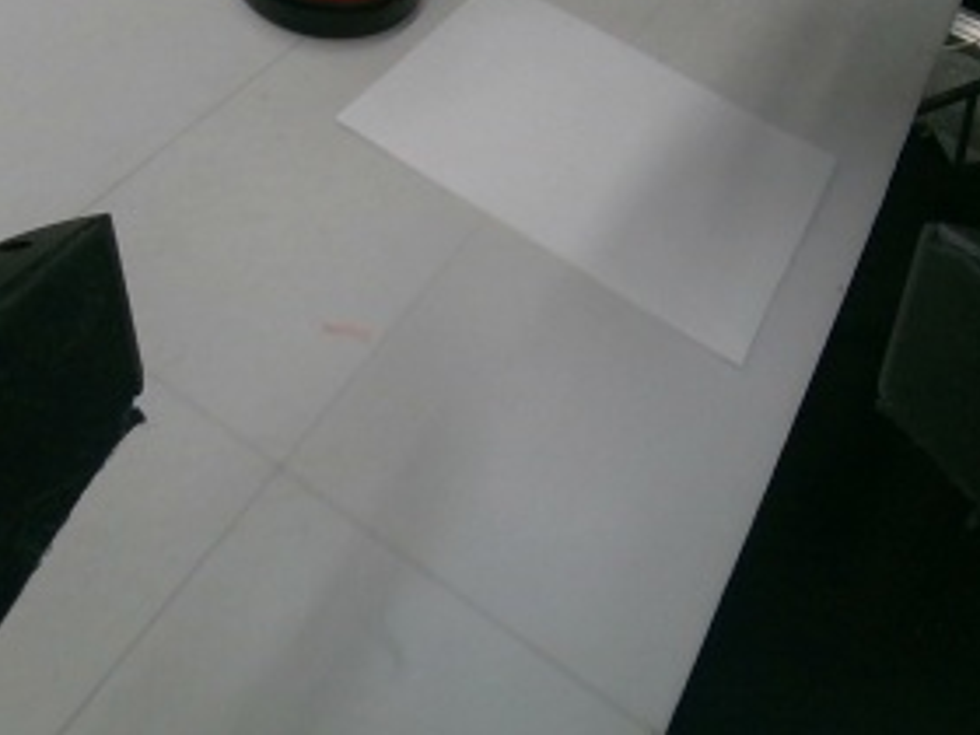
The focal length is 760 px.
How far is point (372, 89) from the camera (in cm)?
25.8
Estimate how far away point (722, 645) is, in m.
0.197
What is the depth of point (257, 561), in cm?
17.5
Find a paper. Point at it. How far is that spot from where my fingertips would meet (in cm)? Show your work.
Where the fingertips would meet: at (492, 282), depth ≈ 10.8 cm
Paper: at (596, 148), depth ≈ 26.1 cm
Forward = object depth - fingertip depth = 26.1 - 10.8 = 15.3 cm
Right of the fingertips ≈ 4.3 cm
Down from the fingertips ≈ -5.3 cm
Total distance = √(forward² + right² + down²) = √(15.3² + 4.3² + (-5.3)²) = 16.8 cm
